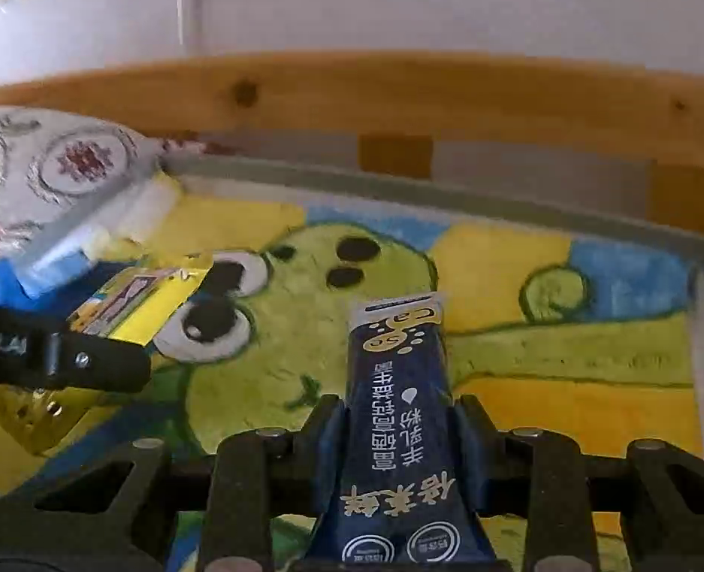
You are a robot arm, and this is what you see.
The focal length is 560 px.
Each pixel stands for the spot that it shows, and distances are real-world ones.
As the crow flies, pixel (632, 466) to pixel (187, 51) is 0.46 metres.
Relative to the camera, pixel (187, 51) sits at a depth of 0.44 metres.
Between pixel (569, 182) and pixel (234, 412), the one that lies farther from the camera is pixel (569, 182).
